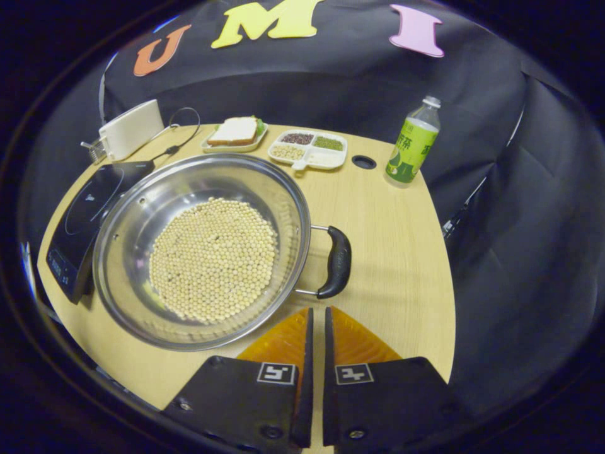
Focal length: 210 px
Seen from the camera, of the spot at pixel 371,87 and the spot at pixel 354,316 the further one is the spot at pixel 371,87.
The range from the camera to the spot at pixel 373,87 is 455 mm.
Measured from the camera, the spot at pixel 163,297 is 201 mm away.
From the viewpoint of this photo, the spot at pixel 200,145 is 412 mm away.
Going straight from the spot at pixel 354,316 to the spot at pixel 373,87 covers 675 mm.
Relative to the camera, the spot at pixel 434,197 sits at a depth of 703 mm.
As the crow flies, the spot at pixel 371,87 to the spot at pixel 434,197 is 549 mm.
